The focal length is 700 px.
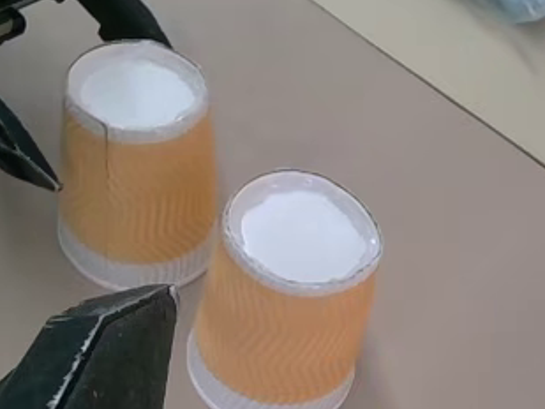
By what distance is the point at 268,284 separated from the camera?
0.732 feet

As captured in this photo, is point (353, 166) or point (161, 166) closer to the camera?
point (161, 166)

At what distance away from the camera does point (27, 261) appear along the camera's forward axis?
29.8cm

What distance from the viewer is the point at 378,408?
27.4cm

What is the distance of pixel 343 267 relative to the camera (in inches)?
8.91

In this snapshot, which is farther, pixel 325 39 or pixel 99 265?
pixel 325 39

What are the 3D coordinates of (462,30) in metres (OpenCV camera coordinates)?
(0.132, -0.120, 0.484)

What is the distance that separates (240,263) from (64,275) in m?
0.10

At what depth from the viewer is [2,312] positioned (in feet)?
0.92

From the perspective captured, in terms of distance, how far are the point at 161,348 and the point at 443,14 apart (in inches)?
17.58

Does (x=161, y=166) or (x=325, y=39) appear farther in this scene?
(x=325, y=39)

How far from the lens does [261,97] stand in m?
0.40

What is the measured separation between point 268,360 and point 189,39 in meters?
0.24

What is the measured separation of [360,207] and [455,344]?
0.10m

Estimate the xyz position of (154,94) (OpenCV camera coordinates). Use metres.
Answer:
(-0.042, -0.039, 0.262)

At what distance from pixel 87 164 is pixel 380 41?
0.26 m

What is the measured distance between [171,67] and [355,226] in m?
0.10

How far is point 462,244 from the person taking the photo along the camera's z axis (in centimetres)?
34.5

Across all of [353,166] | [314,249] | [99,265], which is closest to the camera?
[314,249]

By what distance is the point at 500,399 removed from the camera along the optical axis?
11.18 inches

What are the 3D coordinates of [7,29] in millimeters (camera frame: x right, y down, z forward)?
(-108, -72, 305)

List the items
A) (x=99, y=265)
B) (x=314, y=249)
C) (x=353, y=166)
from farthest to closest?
(x=353, y=166) > (x=99, y=265) > (x=314, y=249)

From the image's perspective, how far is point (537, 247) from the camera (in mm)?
351
